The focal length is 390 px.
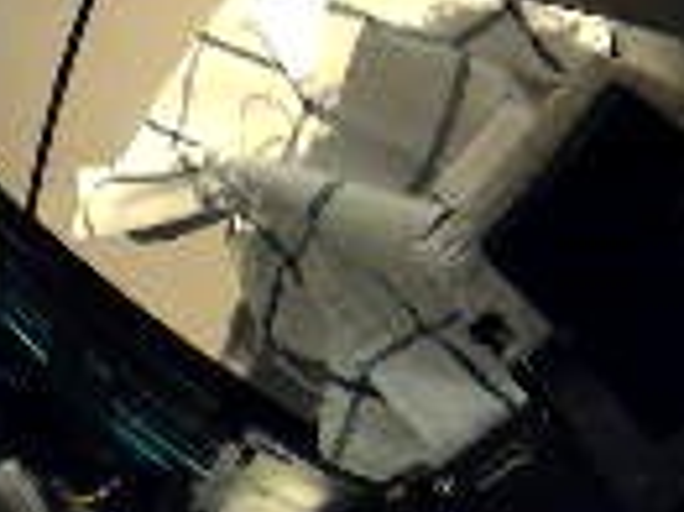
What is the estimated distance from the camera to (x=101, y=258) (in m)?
0.24

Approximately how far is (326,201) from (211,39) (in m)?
0.09

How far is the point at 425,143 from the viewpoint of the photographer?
12.8 cm

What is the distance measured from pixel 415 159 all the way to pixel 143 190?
10.8cm

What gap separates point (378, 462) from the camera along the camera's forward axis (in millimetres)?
142

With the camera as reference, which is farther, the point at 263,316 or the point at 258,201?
the point at 263,316

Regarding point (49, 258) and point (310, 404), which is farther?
point (49, 258)

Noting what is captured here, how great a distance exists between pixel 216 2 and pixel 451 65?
0.15m

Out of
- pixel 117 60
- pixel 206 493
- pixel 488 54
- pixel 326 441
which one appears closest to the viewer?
pixel 488 54

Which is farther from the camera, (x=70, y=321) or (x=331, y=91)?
(x=70, y=321)

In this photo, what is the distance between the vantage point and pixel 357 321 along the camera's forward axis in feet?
0.50

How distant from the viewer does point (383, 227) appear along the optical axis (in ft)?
0.40

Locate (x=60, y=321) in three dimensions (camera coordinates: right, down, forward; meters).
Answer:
(-0.283, 0.079, 0.350)

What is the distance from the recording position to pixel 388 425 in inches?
5.67

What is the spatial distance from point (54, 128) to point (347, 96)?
0.23 metres

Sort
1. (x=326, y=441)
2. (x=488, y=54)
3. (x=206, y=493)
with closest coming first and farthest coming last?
(x=488, y=54), (x=326, y=441), (x=206, y=493)

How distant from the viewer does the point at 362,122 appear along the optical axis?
0.439 feet

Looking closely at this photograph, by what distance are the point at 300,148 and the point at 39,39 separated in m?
0.24

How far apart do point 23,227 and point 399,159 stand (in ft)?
1.32

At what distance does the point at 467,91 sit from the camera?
0.12 meters

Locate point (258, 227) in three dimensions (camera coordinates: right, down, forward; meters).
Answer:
(-0.036, -0.012, 0.169)

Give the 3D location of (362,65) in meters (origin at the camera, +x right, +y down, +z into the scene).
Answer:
(0.008, -0.064, 0.124)

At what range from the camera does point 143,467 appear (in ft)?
1.22
